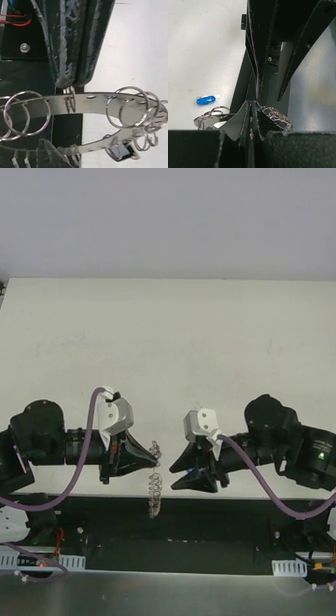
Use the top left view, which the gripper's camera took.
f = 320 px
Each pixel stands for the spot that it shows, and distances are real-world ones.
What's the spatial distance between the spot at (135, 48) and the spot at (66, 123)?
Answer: 5.5in
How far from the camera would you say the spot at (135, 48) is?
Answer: 17.7in
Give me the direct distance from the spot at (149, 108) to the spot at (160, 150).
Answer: 9.4in
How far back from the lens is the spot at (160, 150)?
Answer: 15.3in
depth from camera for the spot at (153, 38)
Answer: 18.0in
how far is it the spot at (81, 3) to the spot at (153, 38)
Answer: 14.1in
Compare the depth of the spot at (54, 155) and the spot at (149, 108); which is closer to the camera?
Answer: The spot at (54, 155)
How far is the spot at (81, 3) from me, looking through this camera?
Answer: 4.5in
